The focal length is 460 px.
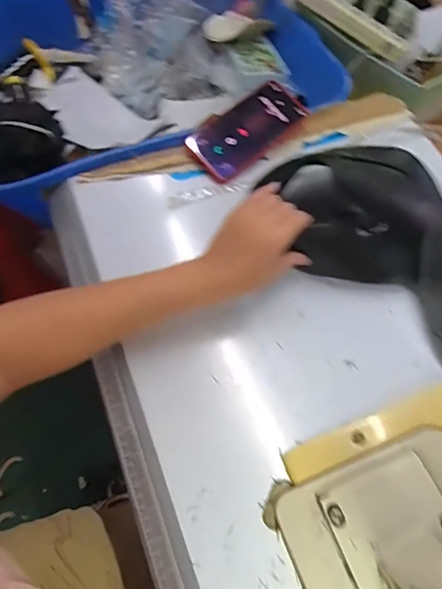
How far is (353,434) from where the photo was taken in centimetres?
43.4

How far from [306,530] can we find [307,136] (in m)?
0.493

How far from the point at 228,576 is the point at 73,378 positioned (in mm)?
887

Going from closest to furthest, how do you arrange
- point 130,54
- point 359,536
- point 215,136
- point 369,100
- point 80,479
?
point 359,536
point 215,136
point 369,100
point 130,54
point 80,479

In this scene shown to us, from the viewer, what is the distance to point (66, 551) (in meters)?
0.493

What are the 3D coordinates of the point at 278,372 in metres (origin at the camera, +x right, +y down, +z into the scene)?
(0.061, 0.083, 0.481)

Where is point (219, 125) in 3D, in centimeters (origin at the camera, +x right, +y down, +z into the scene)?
(-0.2, -22.6, 61.0)

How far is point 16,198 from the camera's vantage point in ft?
1.937

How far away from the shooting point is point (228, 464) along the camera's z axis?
0.429 m

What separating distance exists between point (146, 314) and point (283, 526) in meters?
0.229

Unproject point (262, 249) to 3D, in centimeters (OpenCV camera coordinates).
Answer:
(4.1, -4.5, 45.0)

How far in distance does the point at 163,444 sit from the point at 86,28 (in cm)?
82.5

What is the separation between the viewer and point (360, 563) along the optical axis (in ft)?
1.246

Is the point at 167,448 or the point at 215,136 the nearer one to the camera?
the point at 167,448

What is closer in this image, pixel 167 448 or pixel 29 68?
pixel 167 448

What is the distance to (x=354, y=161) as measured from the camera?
54.4cm

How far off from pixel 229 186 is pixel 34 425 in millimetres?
877

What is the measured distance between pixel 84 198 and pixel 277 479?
39.8 cm

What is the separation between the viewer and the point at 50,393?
3.819 ft

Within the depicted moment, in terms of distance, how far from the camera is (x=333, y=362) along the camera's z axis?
487 mm

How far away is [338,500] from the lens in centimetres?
40.3

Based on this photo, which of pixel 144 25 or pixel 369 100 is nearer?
pixel 369 100

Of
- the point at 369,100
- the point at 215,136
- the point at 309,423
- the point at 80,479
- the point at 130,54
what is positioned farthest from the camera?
the point at 80,479
